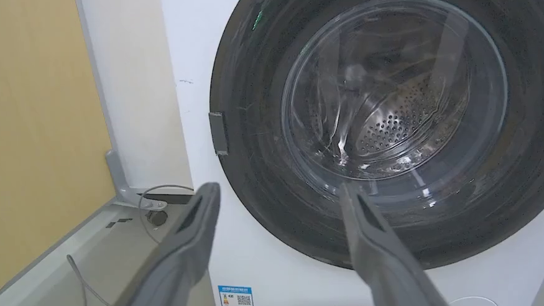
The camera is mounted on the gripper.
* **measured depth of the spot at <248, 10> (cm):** 37.5
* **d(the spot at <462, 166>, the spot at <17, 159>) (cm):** 99.5
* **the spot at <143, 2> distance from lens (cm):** 94.5
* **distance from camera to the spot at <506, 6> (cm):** 33.0
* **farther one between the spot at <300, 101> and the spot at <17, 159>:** spot at <17, 159>
